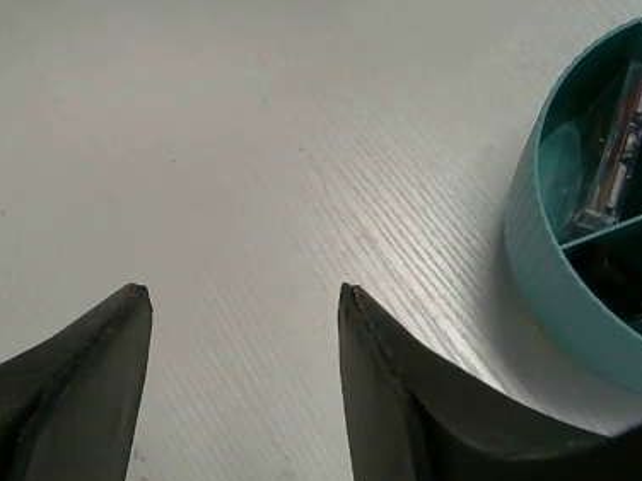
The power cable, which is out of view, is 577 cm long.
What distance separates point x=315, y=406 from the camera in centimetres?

32.2

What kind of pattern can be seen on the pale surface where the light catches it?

It has fine, parallel lines running diagonally across it.

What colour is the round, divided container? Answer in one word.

Teal

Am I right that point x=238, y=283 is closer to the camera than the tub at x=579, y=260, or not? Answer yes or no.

no

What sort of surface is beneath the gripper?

A pale, flat surface

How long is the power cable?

The power cable is 577 cm long.

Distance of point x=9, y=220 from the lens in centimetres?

36.5

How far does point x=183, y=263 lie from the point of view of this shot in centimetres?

35.0

